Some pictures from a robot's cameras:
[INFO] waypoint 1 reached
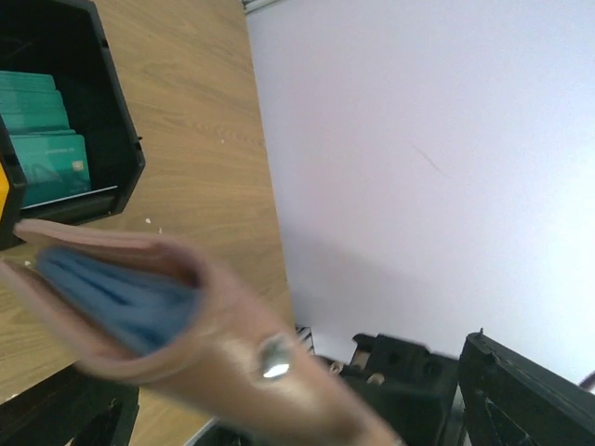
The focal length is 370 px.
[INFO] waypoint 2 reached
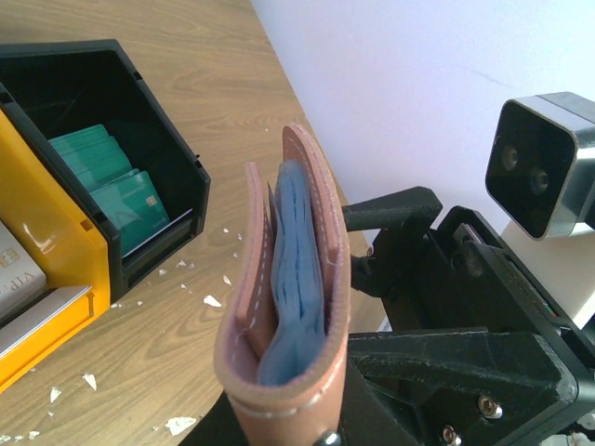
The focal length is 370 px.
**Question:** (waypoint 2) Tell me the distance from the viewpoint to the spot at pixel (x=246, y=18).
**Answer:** The spot at pixel (x=246, y=18) has a depth from the camera of 0.670 m.

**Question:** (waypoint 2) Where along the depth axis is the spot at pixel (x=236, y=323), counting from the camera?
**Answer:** Looking through the camera, the spot at pixel (x=236, y=323) is about 0.065 m away.

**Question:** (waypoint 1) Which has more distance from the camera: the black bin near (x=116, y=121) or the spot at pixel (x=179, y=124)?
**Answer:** In terms of distance to the camera, between the spot at pixel (x=179, y=124) and the black bin near (x=116, y=121) the larger belongs to the spot at pixel (x=179, y=124).

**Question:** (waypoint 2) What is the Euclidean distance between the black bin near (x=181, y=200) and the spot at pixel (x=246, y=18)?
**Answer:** The actual distance between the black bin near (x=181, y=200) and the spot at pixel (x=246, y=18) is close to 0.485 m.

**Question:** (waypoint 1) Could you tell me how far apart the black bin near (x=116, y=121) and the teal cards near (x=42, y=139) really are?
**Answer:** The segment joining the black bin near (x=116, y=121) and the teal cards near (x=42, y=139) has a length of 0.060 m.

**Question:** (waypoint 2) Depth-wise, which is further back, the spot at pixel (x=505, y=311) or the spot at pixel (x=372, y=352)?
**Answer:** Comparing the spot at pixel (x=505, y=311) with the spot at pixel (x=372, y=352), the object at greater depth is the spot at pixel (x=505, y=311).

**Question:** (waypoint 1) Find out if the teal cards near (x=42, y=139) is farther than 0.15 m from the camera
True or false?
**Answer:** true

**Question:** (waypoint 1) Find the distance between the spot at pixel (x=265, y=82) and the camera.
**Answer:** The spot at pixel (x=265, y=82) has a depth from the camera of 0.790 m.

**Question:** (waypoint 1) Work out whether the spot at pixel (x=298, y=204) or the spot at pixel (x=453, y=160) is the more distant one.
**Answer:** In terms of distance to the camera, between the spot at pixel (x=298, y=204) and the spot at pixel (x=453, y=160) the larger belongs to the spot at pixel (x=298, y=204).

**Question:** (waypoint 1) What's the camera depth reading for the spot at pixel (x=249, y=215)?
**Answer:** Seen from the camera, the spot at pixel (x=249, y=215) lies at a depth of 0.647 m.

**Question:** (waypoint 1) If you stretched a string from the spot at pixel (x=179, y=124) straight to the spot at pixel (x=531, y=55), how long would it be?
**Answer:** The actual distance between the spot at pixel (x=179, y=124) and the spot at pixel (x=531, y=55) is close to 0.580 m.

